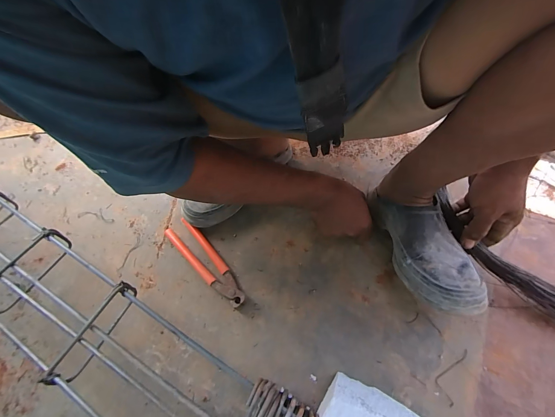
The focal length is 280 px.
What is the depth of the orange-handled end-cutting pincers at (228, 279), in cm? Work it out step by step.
Endpoints: (168, 228), (238, 307)
Real size ≈ 20.1 cm
Apparent size = √((238 - 168)² + (307 - 228)²) = 106 px
Depth = focal length × real size / apparent size = 280 × 20.1 / 106 = 53.1 cm
